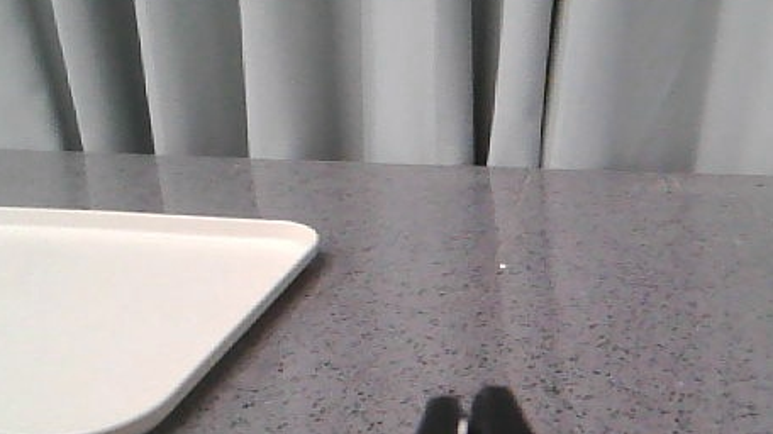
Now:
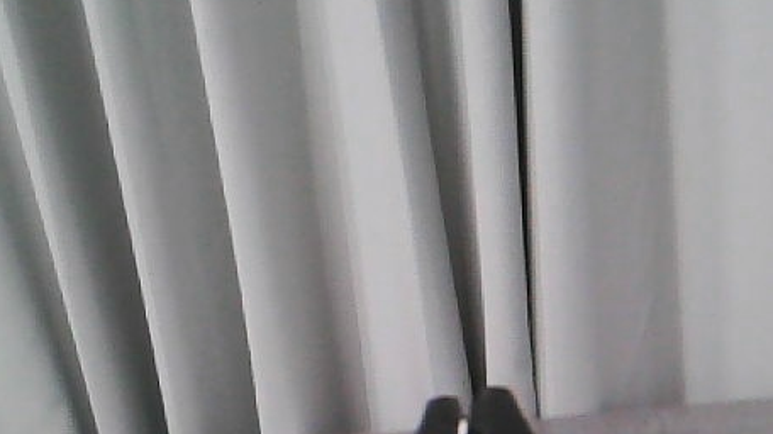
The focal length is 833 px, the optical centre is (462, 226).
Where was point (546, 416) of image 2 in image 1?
[548, 166]
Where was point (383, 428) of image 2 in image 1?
[377, 160]
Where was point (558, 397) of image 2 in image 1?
[565, 148]
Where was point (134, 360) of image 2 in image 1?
[120, 53]
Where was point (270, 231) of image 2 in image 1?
out of view
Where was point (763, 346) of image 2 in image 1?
out of view
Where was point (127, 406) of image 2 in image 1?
[111, 100]
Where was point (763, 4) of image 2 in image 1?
out of view
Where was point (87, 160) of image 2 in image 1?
out of view
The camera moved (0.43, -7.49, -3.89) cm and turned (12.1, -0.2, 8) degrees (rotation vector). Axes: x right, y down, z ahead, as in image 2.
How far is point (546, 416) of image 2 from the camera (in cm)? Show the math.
Same point in image 1: (548, 166)
Lens distortion: small
With the camera's turn undone = (548, 166) rotated by (-12.1, 0.2, -8) degrees = (555, 330)
Disparity in y = 330 - 416 = -86 px
Pixels from centre = 330 - 226 = 104 px
Depth = (focal length · move down - pixels from centre · move ahead) / disparity = (833 · (-7.49) - 104 · (-3.89)) / (-86) = (-6239.17 - (-404.56)) / (-86) = -5834.61 / (-86) = 67.8 cm
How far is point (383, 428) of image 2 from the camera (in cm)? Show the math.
Same point in image 1: (377, 160)
Lens distortion: small
With the camera's turn undone = (377, 160) rotated by (-12.1, 0.2, -8) degrees = (383, 349)
Disparity in y = 349 - 428 = -79 px
Pixels from centre = 349 - 226 = 123 px
Depth = (focal length · move down - pixels from centre · move ahead) / disparity = (833 · (-7.49) - 123 · (-3.89)) / (-79) = (-6239.17 - (-478.47)) / (-79) = -5760.7 / (-79) = 72.9 cm
